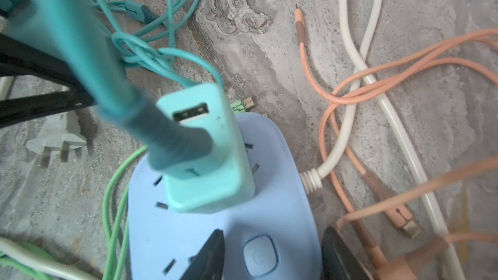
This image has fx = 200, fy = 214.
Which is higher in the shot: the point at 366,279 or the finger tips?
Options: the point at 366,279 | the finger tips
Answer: the finger tips
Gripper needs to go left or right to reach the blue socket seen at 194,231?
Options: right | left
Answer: left
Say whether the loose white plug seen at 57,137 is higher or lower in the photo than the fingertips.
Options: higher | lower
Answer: higher
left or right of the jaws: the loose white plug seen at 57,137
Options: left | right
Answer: left
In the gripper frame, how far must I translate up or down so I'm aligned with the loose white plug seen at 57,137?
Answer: Up 0.5 inches.
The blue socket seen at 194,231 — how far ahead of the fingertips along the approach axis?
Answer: 0.3 inches.
